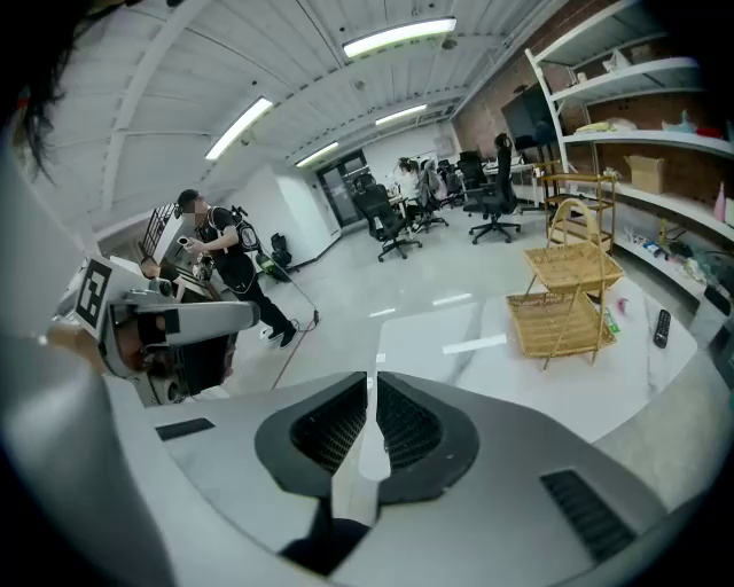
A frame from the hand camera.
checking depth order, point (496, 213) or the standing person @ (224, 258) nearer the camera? the standing person @ (224, 258)
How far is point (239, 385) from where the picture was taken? about 1.25 m
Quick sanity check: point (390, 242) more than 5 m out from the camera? nope
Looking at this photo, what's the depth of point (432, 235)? about 2.64 m
